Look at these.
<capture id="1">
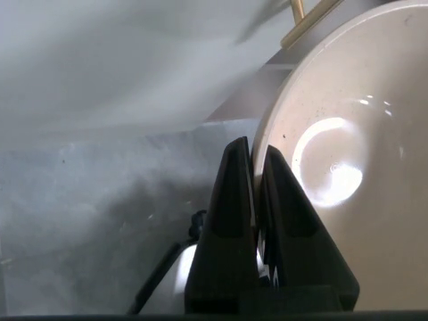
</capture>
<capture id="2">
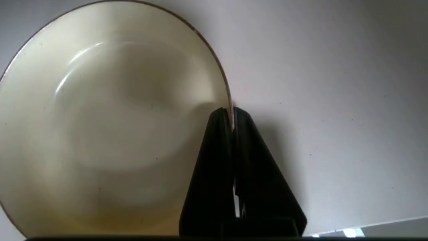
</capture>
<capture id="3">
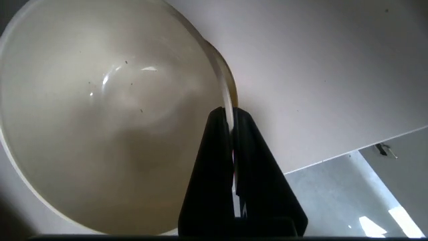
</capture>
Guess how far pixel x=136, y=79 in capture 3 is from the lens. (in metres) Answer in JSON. {"answer_m": 0.178}
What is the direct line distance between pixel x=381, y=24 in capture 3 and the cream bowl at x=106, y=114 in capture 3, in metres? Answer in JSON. {"answer_m": 0.225}
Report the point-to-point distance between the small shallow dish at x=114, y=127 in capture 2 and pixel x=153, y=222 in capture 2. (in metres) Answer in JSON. {"answer_m": 0.073}
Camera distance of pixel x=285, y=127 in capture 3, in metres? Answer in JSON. {"answer_m": 0.171}
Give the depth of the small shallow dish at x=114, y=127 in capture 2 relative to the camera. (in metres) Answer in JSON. {"answer_m": 0.162}
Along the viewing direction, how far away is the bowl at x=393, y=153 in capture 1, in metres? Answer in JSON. {"answer_m": 0.173}
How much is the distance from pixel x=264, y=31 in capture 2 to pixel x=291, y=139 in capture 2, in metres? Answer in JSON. {"answer_m": 0.071}
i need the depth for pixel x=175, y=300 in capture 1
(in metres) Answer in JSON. {"answer_m": 0.494}
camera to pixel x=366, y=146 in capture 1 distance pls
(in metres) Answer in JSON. {"answer_m": 0.174}
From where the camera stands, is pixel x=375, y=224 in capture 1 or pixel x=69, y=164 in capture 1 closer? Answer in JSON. {"answer": "pixel x=375, y=224 in capture 1"}
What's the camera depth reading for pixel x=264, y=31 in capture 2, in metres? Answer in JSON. {"answer_m": 0.141}
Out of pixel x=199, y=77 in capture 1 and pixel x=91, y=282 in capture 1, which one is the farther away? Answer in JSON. {"answer": "pixel x=91, y=282 in capture 1"}
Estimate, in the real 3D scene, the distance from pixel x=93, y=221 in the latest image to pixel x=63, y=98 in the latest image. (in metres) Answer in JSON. {"answer_m": 0.096}
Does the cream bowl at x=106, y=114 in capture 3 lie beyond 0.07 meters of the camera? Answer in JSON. {"answer": true}
